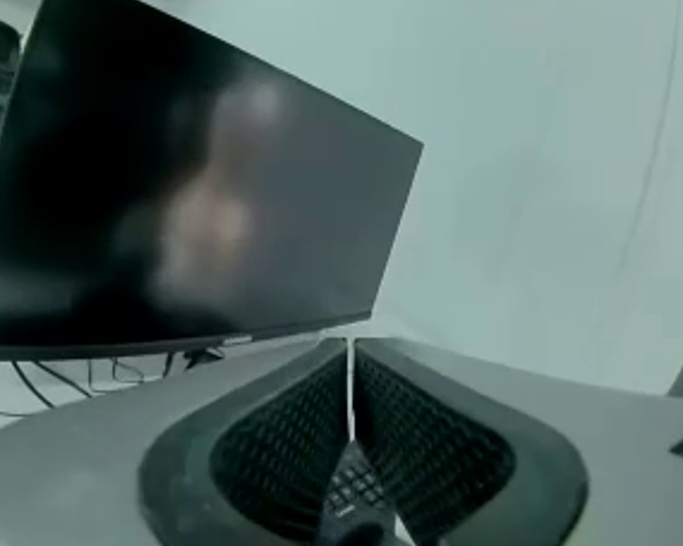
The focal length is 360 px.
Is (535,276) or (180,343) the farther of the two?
(535,276)

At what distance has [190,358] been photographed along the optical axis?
555 millimetres

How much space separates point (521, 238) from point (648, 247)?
294 millimetres

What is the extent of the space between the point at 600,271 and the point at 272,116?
776 mm

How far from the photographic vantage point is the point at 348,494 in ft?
1.496

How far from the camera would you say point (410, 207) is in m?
1.047

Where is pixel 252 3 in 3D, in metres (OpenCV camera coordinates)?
(-0.500, -1.436, 1.562)

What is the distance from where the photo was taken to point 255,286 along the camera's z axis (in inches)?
18.68

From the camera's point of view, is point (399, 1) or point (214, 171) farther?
point (399, 1)

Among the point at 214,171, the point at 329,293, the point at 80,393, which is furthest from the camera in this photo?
the point at 329,293

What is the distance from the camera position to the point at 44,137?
9.16 inches

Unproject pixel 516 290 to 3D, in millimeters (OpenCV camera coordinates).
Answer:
(426, 59, 862)

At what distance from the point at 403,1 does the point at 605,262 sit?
105.6 cm

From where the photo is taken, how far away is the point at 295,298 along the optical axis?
1.782 feet

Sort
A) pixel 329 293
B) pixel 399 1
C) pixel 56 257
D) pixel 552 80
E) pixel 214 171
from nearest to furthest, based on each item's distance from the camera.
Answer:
pixel 56 257 → pixel 214 171 → pixel 329 293 → pixel 552 80 → pixel 399 1

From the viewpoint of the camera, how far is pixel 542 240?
0.815 metres

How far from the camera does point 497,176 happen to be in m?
0.879

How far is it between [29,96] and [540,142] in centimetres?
97.9

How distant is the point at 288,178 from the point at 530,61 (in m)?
0.810

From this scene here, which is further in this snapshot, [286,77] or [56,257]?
[286,77]

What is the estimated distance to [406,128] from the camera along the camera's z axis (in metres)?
1.050

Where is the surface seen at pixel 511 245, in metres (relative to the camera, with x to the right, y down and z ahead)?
(0.424, -0.054, 0.866)

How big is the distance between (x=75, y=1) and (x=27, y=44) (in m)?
0.052
